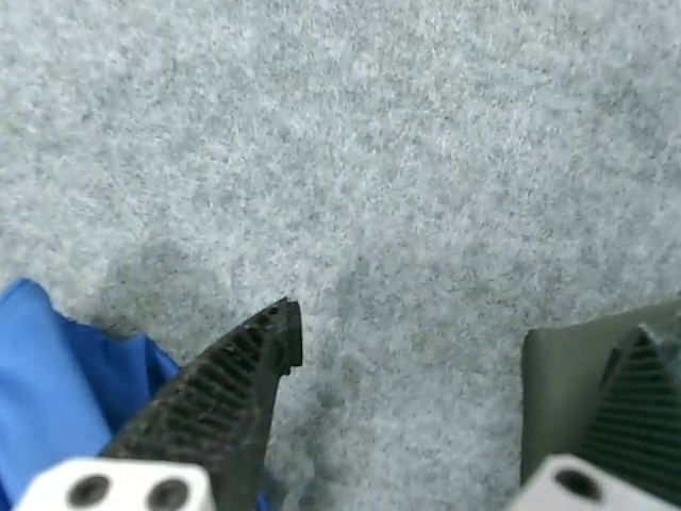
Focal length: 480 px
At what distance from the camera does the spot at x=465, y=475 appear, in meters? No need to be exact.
Around 0.15 m.
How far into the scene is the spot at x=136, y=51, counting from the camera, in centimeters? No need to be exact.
Around 14 cm.
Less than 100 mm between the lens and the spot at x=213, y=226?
no
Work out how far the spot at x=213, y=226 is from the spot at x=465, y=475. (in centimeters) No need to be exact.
Estimated: 11 cm.
